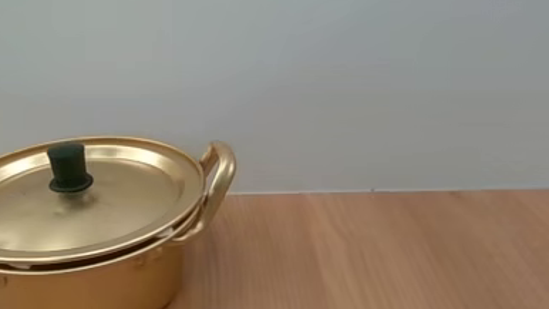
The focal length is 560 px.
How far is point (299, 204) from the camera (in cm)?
48.3
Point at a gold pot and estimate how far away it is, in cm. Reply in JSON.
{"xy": [70, 241], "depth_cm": 30.4}
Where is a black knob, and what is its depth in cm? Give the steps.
Pixel: (67, 157)
Edge pixels: (67, 142), (71, 192)
Span in the image = sqrt((71 - 67)^2 + (192 - 142)^2) = 50 px
Physical span ≈ 3.1 cm
Distance from the camera = focal length * physical span / span in the image = 560 * 3.1 / 50 = 34.7 cm
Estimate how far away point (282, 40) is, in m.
0.434
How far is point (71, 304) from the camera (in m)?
0.314
